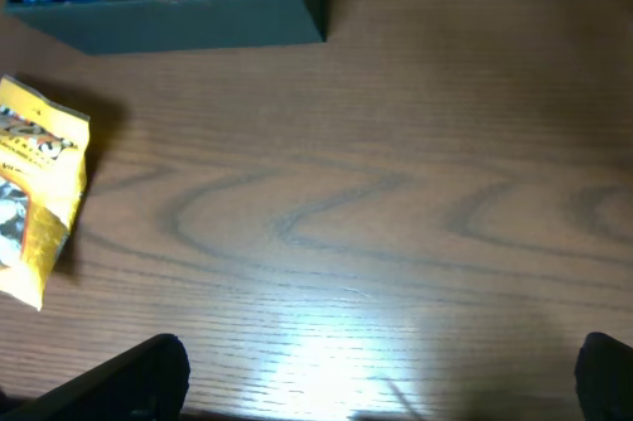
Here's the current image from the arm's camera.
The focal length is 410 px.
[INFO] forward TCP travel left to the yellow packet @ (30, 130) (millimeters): 236
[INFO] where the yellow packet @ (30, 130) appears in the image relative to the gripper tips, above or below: above
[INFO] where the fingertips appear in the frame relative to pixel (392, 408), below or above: above
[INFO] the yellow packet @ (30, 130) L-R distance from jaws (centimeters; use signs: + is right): -27
